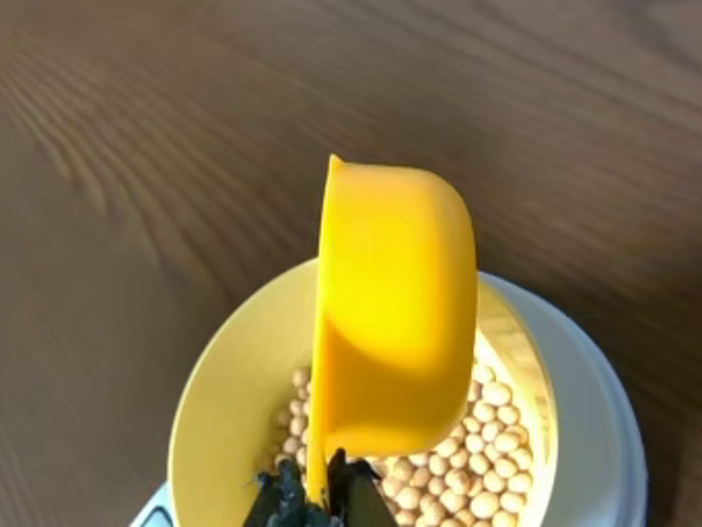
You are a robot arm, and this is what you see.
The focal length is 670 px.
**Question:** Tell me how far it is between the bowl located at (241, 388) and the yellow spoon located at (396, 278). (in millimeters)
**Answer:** 137 mm

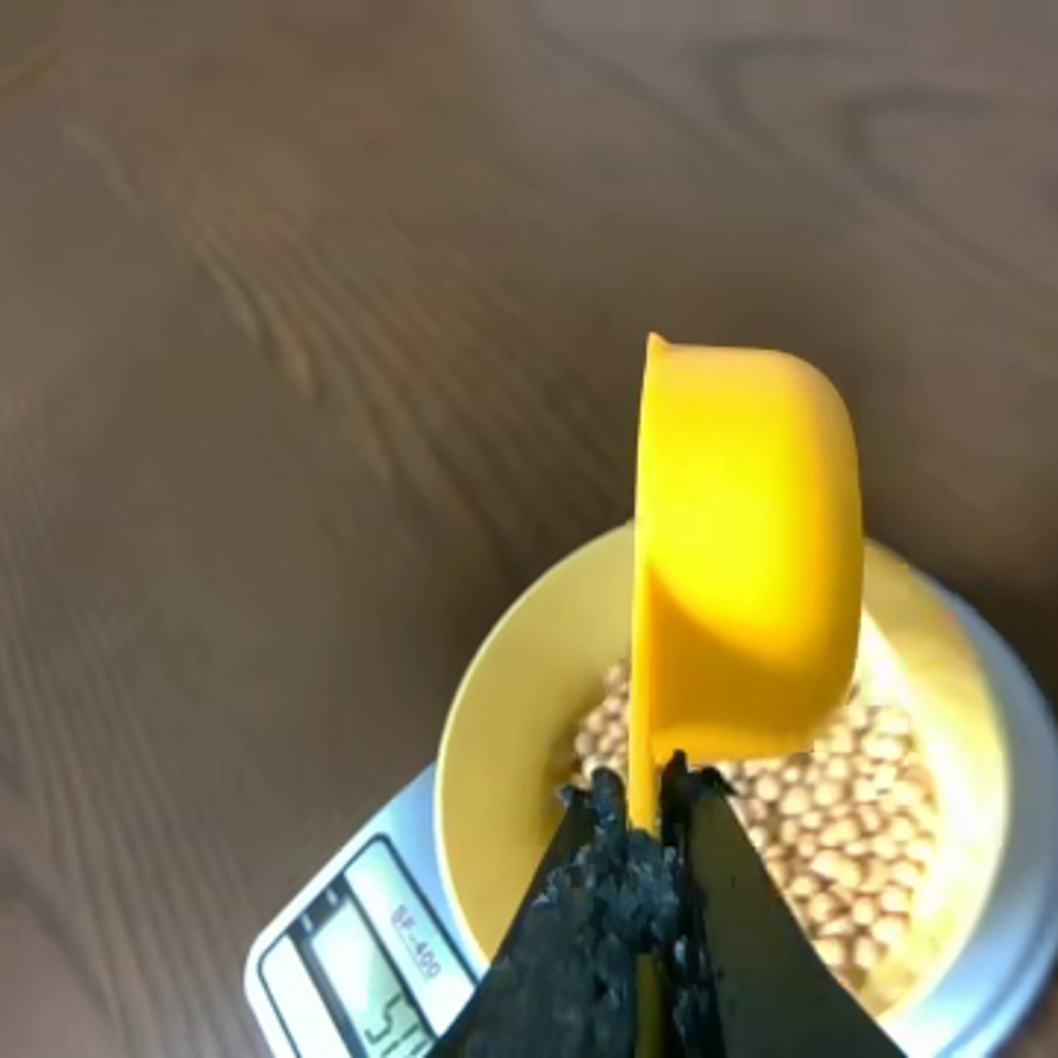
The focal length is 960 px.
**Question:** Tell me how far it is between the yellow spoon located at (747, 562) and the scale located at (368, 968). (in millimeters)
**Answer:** 214 mm

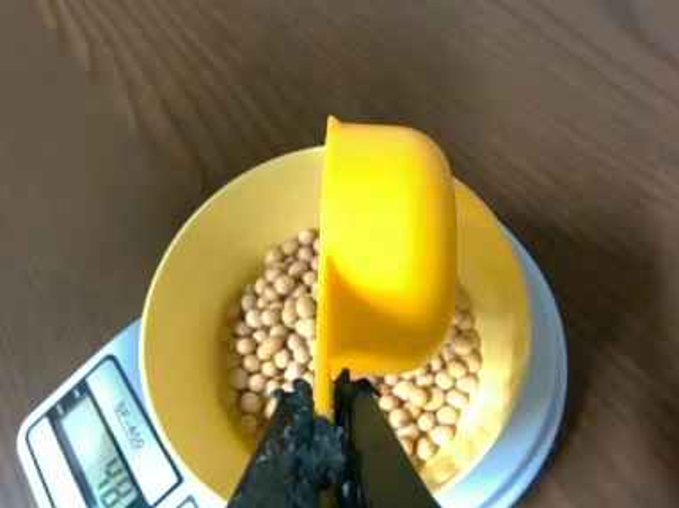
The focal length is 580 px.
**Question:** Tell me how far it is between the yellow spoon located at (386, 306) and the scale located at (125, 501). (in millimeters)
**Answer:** 176 mm

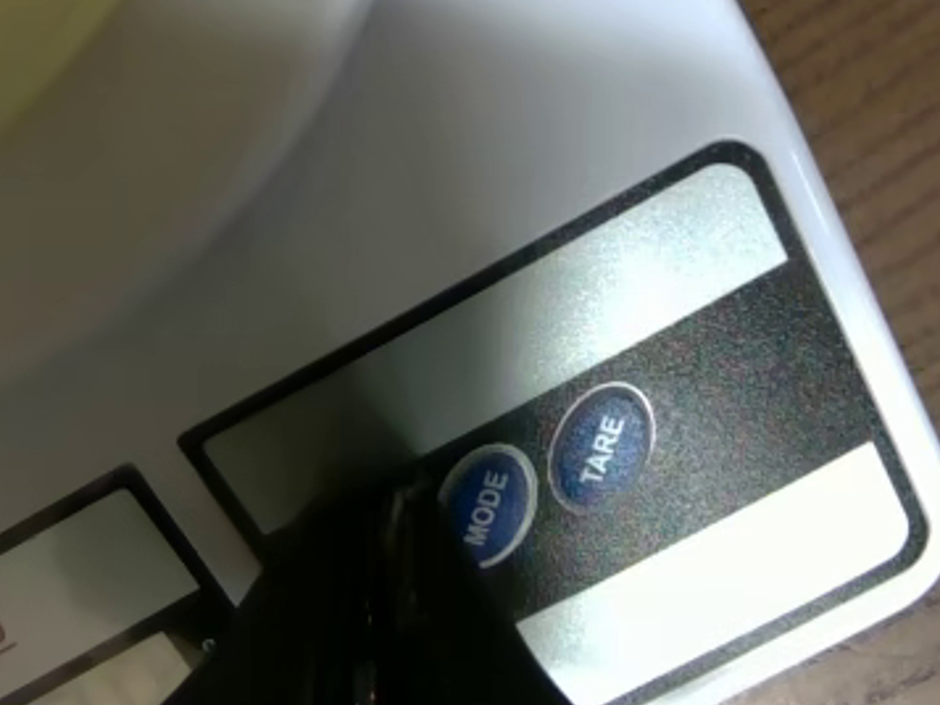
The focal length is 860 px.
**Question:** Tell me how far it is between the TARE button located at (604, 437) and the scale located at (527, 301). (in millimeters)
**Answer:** 18 mm

